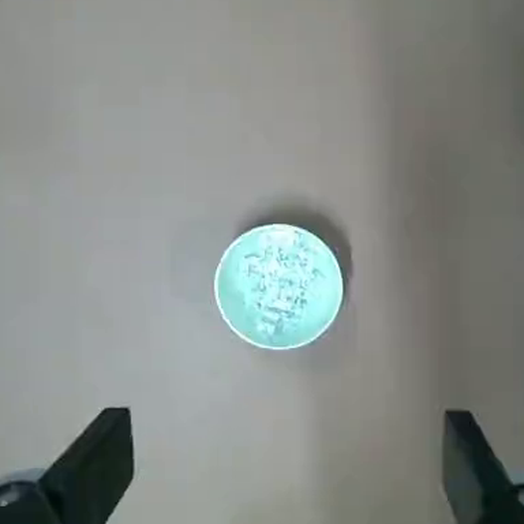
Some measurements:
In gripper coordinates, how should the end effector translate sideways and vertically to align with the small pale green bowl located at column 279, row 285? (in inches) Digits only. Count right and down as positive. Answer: (-1.7, 1.9)
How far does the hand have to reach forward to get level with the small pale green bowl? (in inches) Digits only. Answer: 17.1
